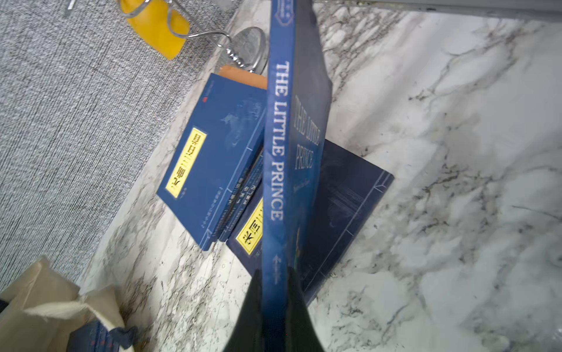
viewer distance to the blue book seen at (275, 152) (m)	0.070
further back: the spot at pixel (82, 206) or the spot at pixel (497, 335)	spot at pixel (82, 206)
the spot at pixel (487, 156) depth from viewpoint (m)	0.164
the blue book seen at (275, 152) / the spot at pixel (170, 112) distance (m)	0.587
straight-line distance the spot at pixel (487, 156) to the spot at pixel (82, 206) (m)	0.831
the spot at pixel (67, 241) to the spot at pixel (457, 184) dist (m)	0.900
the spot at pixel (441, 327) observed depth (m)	0.151
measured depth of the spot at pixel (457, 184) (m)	0.169
